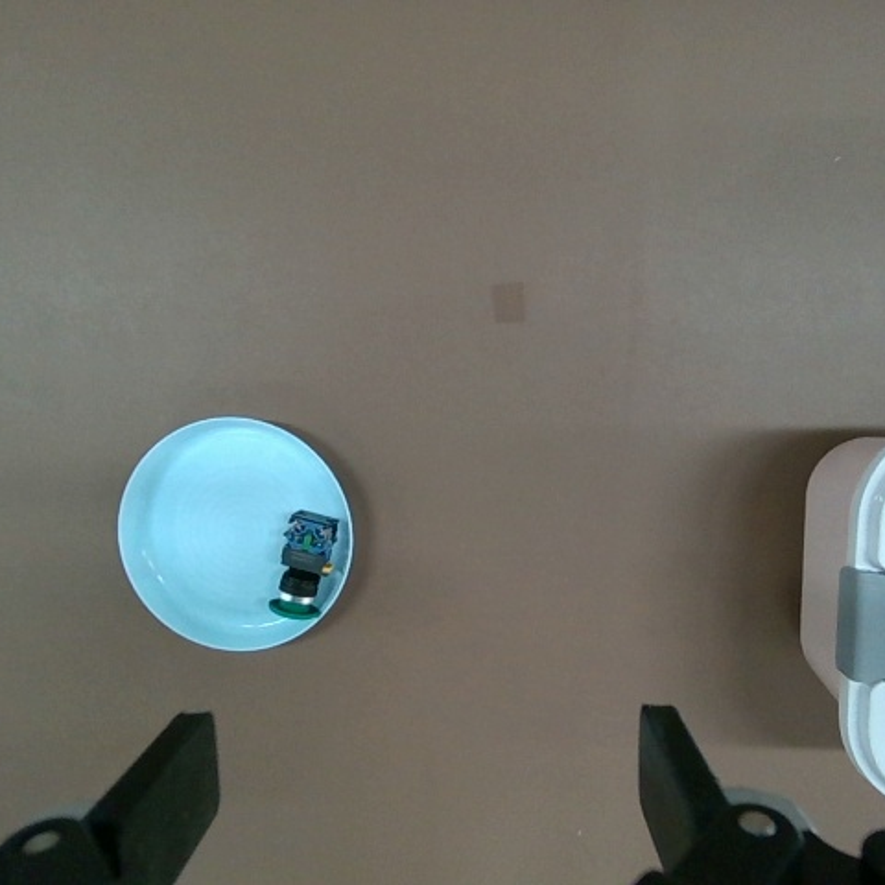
Looking at the image, is the light blue plate at column 211, row 496 situated on the gripper's left or right?
Answer: left
How far forward until the jaws are level with the light blue plate at column 211, row 496? (in cm) Roughly is fine. Don't use digits.
Answer: forty centimetres
